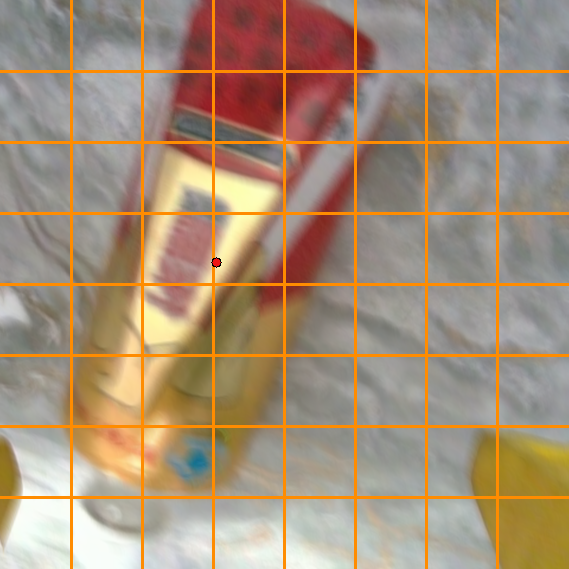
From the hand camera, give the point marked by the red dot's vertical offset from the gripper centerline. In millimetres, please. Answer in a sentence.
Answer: In the wrist camera image, the vertical offset of the point marked by the red dot from the gripper's pointing line is 25 millimeters up.
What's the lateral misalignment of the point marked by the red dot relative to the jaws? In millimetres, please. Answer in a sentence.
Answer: The arm's lateral step to align the jaws with the point marked by the red dot is 7 millimeters left.
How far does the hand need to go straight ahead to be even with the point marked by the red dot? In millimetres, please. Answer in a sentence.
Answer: The axial distance from the jaws to the point marked by the red dot is 43 millimeters.
